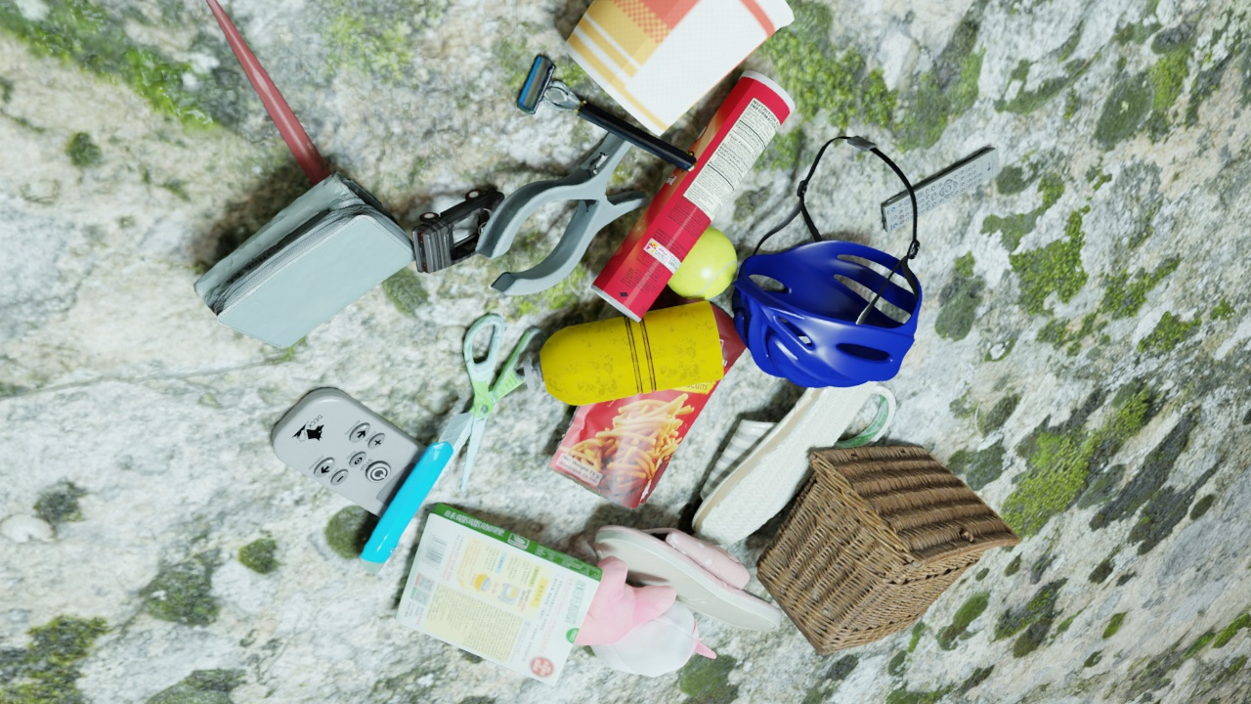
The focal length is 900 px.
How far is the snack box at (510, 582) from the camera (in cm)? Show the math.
Opposite edges: (413, 560), (579, 628)
Physical span across the line of sight ≈ 16.9 cm
Span in the image = √((579 − 413)² + (628 − 560)²) = 179 px
Depth = focal length × physical span / span in the image = 900 × 16.9 / 179 = 85.0 cm
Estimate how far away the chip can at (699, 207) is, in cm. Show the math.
Opposite edges: (775, 83), (613, 307)
Physical span across the line of sight ≈ 22.5 cm
Span in the image = √((775 − 613)² + (307 − 83)²) = 276 px
Depth = focal length × physical span / span in the image = 900 × 22.5 / 276 = 73.4 cm
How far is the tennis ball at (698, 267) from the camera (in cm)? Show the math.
Opposite edges: (724, 234), (680, 296)
Physical span across the line of sight ≈ 6.6 cm
Span in the image = √((724 − 680)² + (296 − 234)²) = 76 px
Depth = focal length × physical span / span in the image = 900 × 6.6 / 76 = 78.2 cm
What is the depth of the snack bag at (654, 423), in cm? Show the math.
Opposite edges: (715, 305), (594, 492)
Physical span across the line of sight ≈ 21.2 cm
Span in the image = √((715 − 594)² + (492 − 305)²) = 223 px
Depth = focal length × physical span / span in the image = 900 × 21.2 / 223 = 85.6 cm
